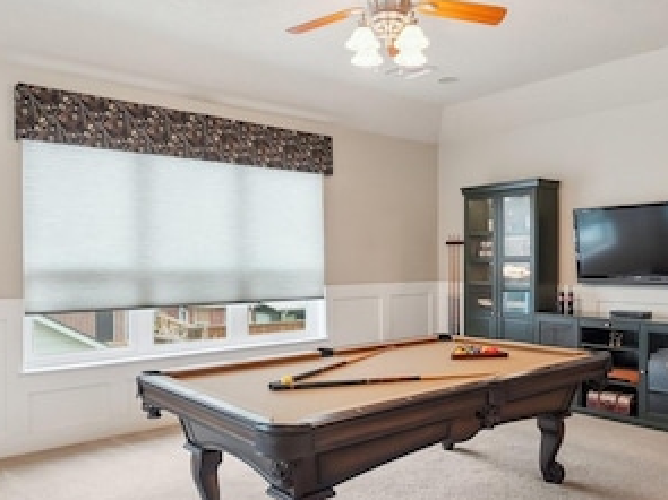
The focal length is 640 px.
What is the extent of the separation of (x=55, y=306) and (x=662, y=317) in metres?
4.82

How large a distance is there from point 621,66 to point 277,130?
115 inches

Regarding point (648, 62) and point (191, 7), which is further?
point (648, 62)

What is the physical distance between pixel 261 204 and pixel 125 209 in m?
1.27

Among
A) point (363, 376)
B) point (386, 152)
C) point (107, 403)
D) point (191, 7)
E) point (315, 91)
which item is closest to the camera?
point (363, 376)

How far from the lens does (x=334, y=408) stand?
256cm

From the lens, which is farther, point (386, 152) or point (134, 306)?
point (386, 152)

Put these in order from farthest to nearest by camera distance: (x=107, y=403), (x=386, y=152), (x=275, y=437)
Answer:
(x=386, y=152) → (x=107, y=403) → (x=275, y=437)

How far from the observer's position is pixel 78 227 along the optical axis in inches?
184

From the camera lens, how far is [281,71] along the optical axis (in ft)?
17.0

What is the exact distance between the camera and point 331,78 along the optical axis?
547 cm

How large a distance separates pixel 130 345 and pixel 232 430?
9.33 feet

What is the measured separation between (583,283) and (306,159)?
2.80 meters

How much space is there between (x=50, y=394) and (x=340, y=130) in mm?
3535

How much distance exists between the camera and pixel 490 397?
3.01 m

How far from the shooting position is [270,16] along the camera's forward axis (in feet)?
13.5

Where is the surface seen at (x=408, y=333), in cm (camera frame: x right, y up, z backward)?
(82, -92, -697)

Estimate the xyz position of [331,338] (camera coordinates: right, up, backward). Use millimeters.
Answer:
(-23, -868, -6225)

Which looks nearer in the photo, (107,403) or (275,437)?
(275,437)

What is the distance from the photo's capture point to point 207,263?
5.34 m

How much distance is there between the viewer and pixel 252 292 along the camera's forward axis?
221 inches

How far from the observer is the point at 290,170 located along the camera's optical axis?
589 centimetres

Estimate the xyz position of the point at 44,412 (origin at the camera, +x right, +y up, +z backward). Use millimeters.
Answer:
(-2059, -1159, -4499)
